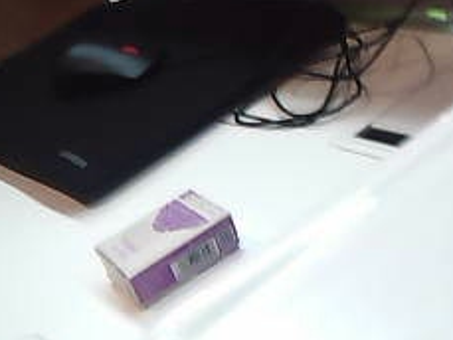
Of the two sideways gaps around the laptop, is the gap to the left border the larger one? no
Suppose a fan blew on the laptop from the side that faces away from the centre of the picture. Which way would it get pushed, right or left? right
